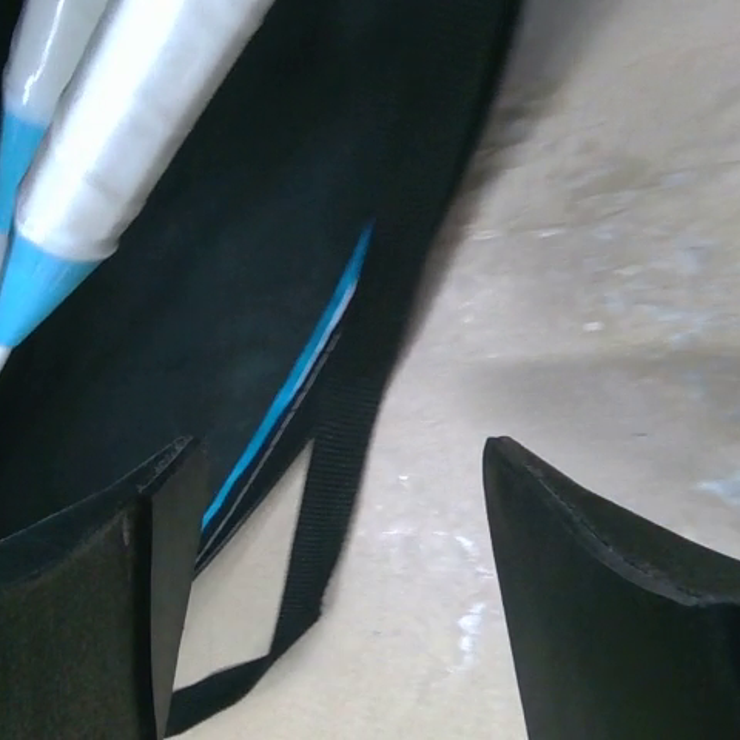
Which direction, left or right, aligns the end effector with the black strap at 460,84? Tell me briefly.
Answer:
I'd say right.
What is the projected distance from the fingertips to the black strap at 460,84 along the approach direction? In cm, please. Tell me briefly.
Answer:
9.7cm in the pointing direction.
